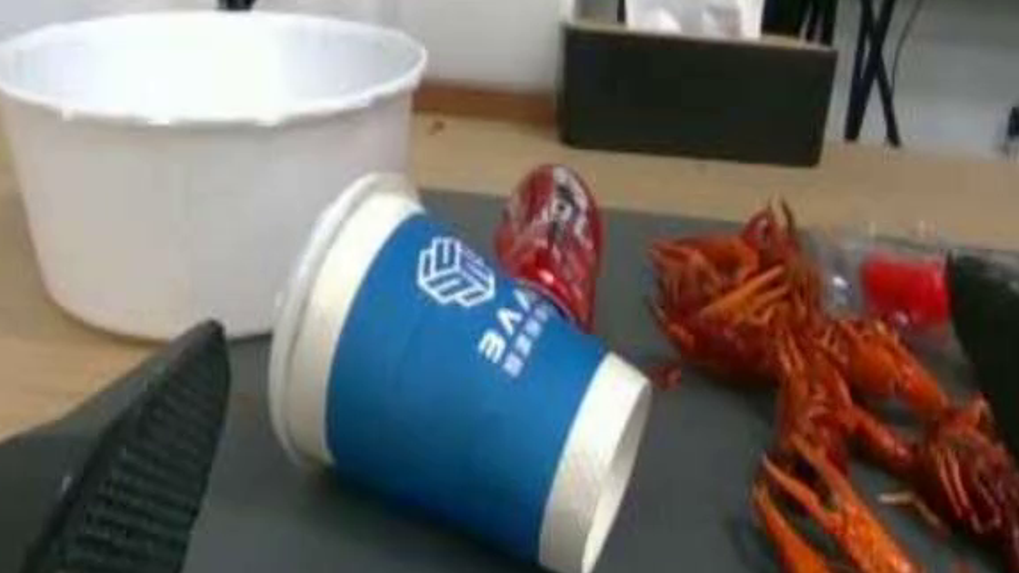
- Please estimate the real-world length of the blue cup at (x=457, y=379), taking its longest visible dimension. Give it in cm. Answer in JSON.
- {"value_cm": 13}
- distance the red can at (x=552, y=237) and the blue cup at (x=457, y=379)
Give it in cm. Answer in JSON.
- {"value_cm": 10}
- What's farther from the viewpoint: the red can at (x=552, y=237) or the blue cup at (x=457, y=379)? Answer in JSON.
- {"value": "red can"}
